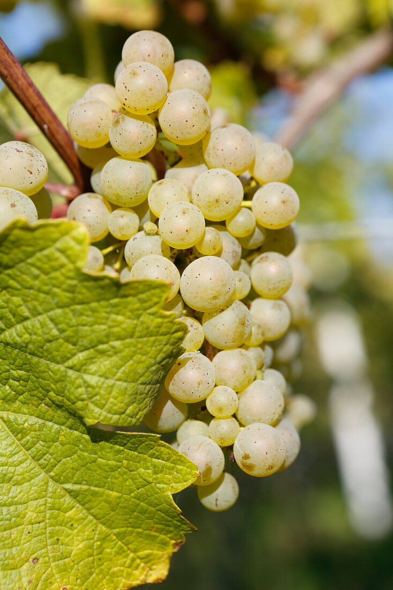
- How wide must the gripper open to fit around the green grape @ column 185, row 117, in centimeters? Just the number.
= 1.4
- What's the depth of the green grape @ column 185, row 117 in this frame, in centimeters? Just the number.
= 17.2
